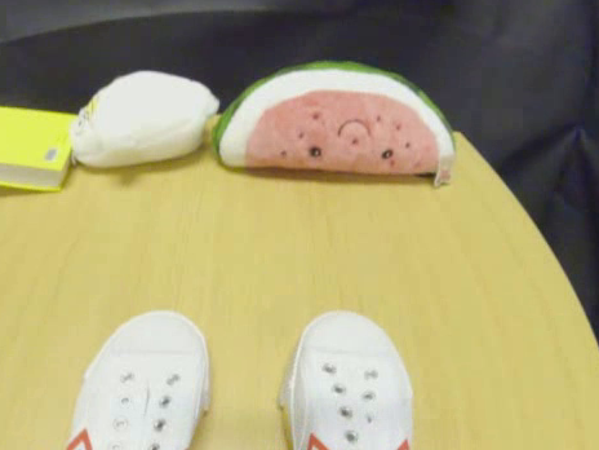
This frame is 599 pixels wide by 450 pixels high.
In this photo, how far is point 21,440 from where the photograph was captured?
20.2cm

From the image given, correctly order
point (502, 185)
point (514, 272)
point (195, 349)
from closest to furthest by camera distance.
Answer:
point (195, 349) → point (514, 272) → point (502, 185)

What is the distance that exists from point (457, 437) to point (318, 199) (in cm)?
30.7

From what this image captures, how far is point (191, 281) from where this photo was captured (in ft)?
1.143

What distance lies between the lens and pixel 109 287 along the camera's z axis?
332 millimetres

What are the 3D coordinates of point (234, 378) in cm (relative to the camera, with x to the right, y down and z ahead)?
(-4.3, 12.4, 27.5)

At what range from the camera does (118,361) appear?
23.1 centimetres

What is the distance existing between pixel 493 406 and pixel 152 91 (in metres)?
0.507

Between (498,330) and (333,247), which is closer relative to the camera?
(498,330)

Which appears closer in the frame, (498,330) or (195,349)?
(195,349)

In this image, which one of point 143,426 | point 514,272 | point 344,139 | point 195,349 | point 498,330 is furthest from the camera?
point 344,139

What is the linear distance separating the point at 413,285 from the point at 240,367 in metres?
0.180

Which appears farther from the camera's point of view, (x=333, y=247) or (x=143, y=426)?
(x=333, y=247)

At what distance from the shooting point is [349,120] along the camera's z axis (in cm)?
45.5

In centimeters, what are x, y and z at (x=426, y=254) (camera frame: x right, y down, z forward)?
(13.0, 2.8, 40.6)

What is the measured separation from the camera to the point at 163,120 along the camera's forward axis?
1.507 ft

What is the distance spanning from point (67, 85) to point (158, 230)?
46.4 centimetres

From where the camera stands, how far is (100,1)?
0.550m

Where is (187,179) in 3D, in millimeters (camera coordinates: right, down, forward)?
(-130, -65, 486)

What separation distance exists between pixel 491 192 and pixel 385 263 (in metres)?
0.248

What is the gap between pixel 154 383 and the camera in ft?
0.721

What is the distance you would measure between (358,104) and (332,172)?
4.25 inches

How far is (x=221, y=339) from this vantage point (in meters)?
0.302
